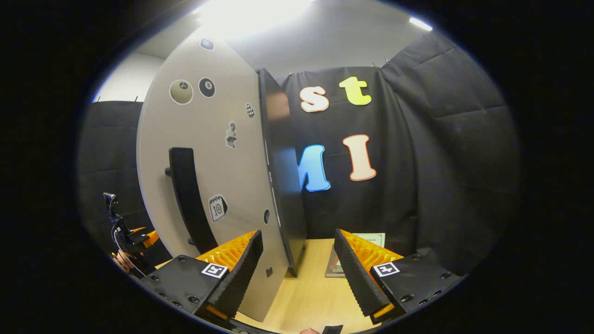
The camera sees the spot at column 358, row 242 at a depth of 0.108 m.
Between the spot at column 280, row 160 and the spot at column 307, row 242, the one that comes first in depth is the spot at column 280, row 160.
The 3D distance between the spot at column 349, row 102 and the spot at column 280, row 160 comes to 0.664 m.
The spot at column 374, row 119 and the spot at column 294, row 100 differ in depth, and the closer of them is the spot at column 374, row 119.
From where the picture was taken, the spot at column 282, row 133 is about 0.514 m away.
